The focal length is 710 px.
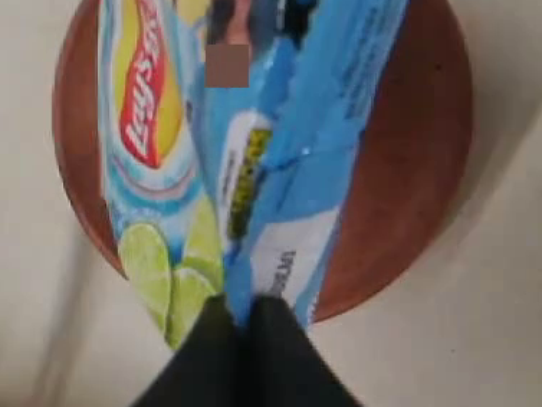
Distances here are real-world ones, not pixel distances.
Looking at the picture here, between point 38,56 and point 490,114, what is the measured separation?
169 millimetres

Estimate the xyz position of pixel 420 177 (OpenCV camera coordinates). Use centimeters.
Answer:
(4.5, -0.8, 21.8)

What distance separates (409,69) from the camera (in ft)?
0.713

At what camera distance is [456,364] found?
239 mm

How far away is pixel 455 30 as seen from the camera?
0.215 meters

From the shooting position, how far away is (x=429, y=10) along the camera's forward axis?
21.6 centimetres

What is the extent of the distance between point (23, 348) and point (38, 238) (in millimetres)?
46

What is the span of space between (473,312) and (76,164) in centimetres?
14.4

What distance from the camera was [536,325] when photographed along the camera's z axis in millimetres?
231

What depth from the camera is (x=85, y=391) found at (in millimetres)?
279

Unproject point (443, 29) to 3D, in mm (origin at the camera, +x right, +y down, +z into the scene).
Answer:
(52, -52, 215)

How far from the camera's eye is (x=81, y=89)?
247 millimetres

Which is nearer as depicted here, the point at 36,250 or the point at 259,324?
the point at 259,324

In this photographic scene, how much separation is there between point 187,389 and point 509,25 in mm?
179

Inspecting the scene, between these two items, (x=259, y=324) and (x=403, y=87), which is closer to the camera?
(x=259, y=324)

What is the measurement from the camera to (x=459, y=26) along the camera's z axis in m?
0.216

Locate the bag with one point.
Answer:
[197,71]

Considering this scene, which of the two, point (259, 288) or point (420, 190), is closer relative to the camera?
point (259, 288)

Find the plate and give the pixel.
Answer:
(416, 141)
